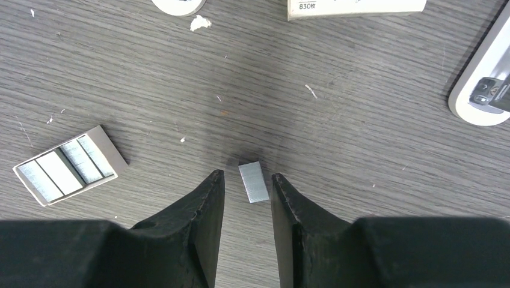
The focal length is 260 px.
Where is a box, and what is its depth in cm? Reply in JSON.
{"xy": [82, 163], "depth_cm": 15.0}
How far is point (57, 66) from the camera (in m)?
0.136
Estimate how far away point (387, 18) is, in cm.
12.0
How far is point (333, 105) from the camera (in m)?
0.137
